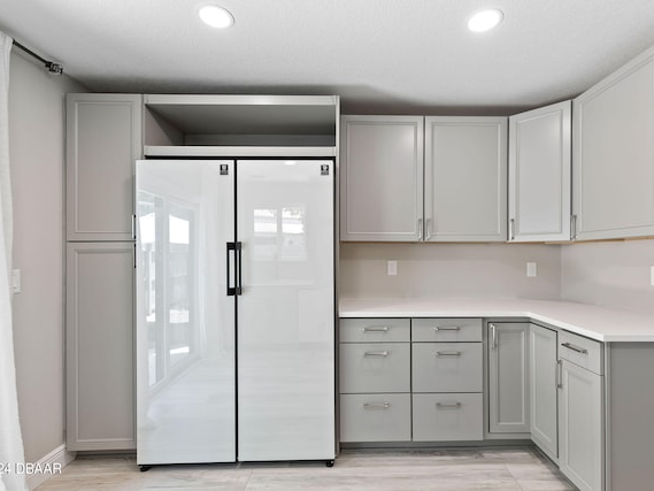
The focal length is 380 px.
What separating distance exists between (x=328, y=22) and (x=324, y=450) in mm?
2301

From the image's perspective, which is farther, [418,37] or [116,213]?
[116,213]

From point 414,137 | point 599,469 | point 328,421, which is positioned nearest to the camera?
point 599,469

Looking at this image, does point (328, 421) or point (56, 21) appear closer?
point (56, 21)

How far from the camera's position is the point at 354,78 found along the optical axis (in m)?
2.31

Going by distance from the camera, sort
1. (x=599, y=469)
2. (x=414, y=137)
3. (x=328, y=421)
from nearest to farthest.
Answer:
1. (x=599, y=469)
2. (x=328, y=421)
3. (x=414, y=137)

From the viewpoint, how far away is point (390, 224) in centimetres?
274

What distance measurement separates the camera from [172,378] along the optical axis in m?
2.25

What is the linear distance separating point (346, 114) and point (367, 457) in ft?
7.76

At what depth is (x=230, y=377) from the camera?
225cm

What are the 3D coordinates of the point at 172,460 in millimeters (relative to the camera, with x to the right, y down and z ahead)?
(-903, 1262, 2272)

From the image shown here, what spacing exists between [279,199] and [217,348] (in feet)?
3.10

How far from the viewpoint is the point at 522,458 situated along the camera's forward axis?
7.79 ft

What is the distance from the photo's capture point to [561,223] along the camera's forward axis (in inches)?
97.0

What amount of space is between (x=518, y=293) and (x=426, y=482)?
1.64m

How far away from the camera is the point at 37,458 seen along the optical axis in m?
2.15

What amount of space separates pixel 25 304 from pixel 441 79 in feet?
8.76

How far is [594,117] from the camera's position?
86.5 inches

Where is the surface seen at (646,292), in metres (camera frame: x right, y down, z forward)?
(1.93, 0.29, 2.27)

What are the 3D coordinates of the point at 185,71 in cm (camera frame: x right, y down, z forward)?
(-82, -101, 225)

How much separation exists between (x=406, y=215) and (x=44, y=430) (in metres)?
2.55

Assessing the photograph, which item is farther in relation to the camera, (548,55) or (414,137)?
(414,137)

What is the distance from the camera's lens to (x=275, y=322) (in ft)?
7.41
